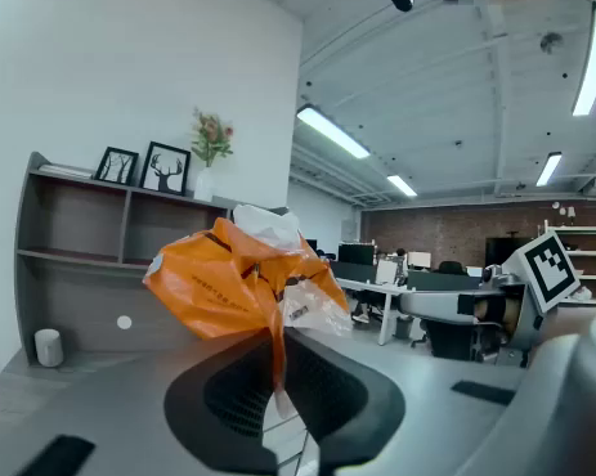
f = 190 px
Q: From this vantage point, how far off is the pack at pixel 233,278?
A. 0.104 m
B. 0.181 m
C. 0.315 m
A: A
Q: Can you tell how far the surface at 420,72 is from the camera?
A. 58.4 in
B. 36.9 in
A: A
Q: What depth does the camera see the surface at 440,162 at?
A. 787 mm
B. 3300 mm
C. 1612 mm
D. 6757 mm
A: B
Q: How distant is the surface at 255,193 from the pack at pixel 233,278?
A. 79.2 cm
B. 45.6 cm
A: A
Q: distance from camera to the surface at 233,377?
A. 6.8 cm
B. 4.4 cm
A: A
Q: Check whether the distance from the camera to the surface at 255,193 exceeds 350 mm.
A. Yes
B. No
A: A
